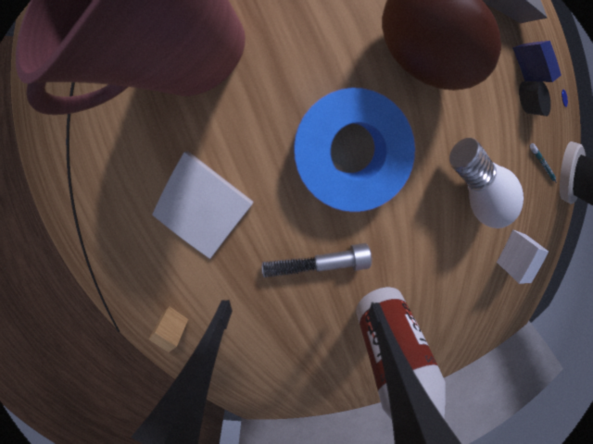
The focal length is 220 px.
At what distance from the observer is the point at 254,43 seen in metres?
0.095

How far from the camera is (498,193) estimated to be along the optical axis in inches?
3.74

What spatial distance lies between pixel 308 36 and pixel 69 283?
1.491ft

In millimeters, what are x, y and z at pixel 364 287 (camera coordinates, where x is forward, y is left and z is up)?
(171, -58, -56)

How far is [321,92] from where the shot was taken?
11.0cm

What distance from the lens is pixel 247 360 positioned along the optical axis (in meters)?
0.222

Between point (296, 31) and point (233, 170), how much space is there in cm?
9.7

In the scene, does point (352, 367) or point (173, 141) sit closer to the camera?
point (173, 141)

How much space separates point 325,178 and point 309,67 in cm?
6.8

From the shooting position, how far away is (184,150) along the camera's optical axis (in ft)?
0.399

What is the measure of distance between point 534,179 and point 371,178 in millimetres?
220

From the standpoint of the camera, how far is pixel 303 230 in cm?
14.7

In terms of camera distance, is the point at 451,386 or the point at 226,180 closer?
the point at 226,180

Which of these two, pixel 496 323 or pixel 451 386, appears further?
pixel 451 386

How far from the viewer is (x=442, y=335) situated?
221 mm

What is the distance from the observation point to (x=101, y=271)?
0.166 m

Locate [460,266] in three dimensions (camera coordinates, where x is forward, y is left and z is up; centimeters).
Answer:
(16.8, -16.4, -4.5)

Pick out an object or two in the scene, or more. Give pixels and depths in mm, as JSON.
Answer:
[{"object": "bottle", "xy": [408, 343], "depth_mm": 117}, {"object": "block", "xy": [169, 329], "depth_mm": 163}, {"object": "ball", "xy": [438, 44], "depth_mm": 53}, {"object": "tile", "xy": [200, 205], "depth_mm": 133}, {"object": "mug", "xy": [150, 60], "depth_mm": 45}, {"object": "bolt", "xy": [321, 262], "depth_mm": 142}]
